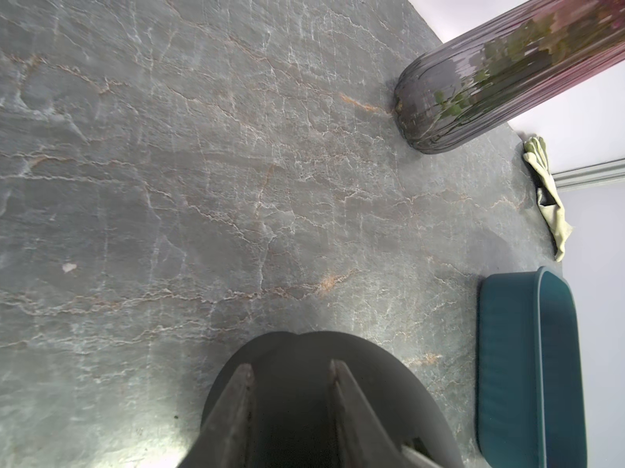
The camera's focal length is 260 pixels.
Distance, please: fingertips to the blue tray at (531, 413). Report lengths in millimetres. Roughly is fine. Reply in plain English. It's 336 mm.
